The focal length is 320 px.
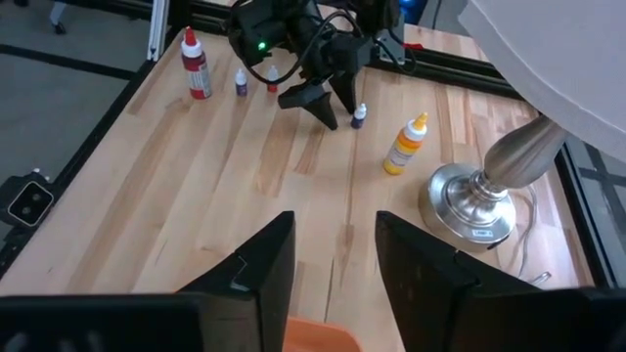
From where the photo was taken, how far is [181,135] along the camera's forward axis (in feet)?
1.599

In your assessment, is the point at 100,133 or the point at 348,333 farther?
the point at 100,133

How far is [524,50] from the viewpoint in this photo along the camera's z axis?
196mm

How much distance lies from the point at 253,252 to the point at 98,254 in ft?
1.291

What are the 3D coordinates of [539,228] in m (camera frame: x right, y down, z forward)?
(0.342, 0.080, 0.473)

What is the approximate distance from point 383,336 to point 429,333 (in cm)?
33.4

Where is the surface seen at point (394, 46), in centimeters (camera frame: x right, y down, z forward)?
(15.7, -24.1, 59.8)

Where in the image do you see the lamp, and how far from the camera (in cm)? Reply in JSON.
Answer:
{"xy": [489, 186], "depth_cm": 39.4}

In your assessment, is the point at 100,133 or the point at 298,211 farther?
the point at 100,133

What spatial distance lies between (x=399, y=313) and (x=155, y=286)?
354mm

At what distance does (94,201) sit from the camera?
412 mm

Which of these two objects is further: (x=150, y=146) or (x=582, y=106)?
(x=150, y=146)

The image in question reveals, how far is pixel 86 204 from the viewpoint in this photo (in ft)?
1.342

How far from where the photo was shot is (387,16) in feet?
1.818

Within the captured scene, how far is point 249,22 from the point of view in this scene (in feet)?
1.339

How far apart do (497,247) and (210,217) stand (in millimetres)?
399

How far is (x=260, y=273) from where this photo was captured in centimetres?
6.6

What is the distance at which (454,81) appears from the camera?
63.2 cm
